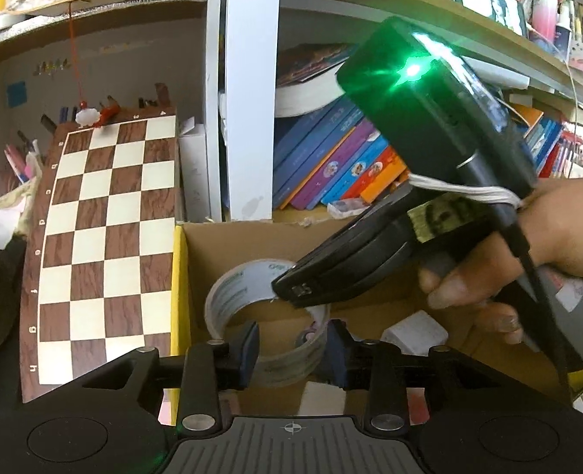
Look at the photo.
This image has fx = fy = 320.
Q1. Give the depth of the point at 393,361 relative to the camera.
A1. 0.086 meters

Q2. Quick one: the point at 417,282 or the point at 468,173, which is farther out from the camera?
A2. The point at 417,282

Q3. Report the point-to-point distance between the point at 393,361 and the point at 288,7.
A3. 0.389 meters

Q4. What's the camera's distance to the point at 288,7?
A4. 0.316 meters

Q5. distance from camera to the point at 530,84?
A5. 0.546 meters

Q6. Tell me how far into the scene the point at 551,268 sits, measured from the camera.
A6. 0.102 meters

